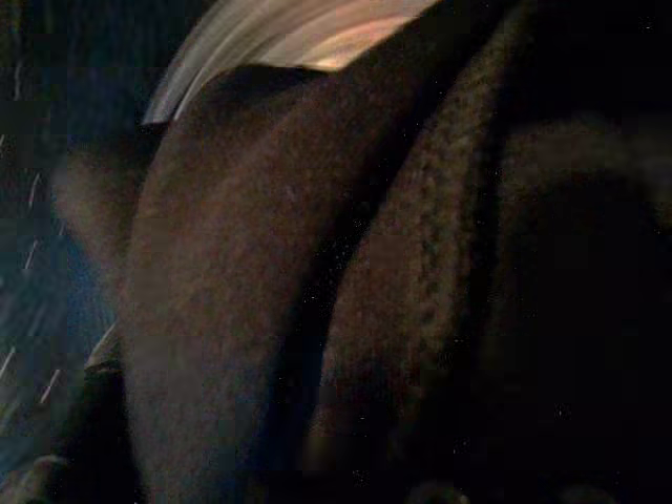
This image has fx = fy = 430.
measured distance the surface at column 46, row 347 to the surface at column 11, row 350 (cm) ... 2.3
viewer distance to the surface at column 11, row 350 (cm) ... 33.1
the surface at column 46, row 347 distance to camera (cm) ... 33.9
